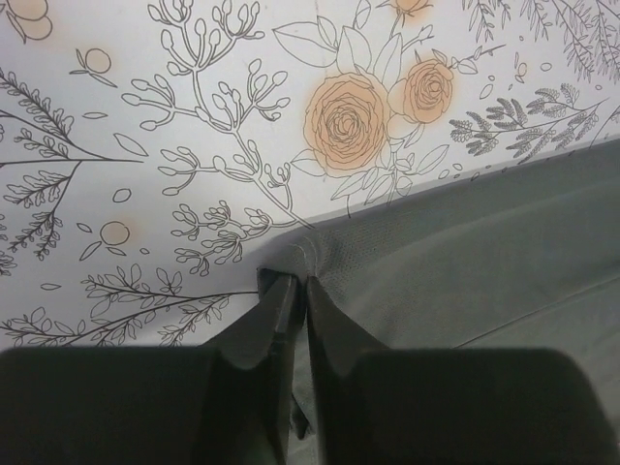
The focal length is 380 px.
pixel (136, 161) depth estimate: 12.6 cm
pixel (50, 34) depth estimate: 10.6 cm
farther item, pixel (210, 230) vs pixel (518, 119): pixel (518, 119)
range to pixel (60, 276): 12.8 cm
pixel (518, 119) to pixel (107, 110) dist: 18.6 cm
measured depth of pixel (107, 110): 11.7 cm
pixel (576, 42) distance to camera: 18.8 cm
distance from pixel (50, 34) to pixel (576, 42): 22.8 cm
